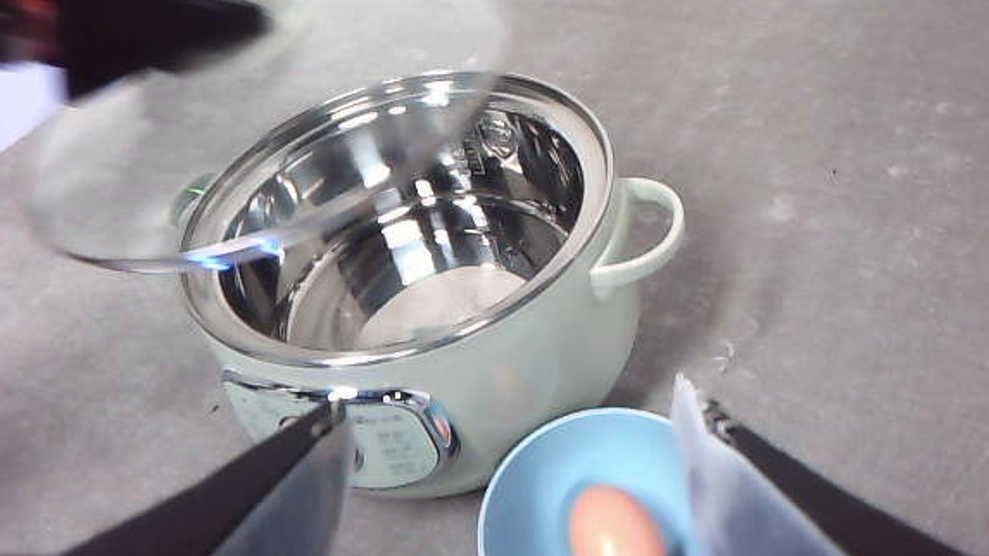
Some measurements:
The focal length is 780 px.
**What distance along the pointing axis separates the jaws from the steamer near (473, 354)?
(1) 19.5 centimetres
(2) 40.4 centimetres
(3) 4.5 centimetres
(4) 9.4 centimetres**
1

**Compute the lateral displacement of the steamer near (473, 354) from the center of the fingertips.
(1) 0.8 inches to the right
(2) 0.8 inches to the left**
2

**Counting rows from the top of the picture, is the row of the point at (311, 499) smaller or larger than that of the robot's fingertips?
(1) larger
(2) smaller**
1

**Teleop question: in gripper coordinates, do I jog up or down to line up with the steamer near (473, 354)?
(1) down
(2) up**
1

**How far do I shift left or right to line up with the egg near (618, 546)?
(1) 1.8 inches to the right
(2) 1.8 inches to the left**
1

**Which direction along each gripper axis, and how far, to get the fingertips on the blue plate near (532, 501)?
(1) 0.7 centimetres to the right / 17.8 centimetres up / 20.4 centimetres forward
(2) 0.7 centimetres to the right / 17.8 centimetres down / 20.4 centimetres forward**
2

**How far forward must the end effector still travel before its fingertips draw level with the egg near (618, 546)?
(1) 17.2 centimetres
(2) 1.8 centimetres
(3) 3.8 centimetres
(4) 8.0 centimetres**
1

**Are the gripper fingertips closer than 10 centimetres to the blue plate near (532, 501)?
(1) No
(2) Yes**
1

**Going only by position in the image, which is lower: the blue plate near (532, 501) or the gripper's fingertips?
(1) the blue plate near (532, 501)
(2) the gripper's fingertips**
1

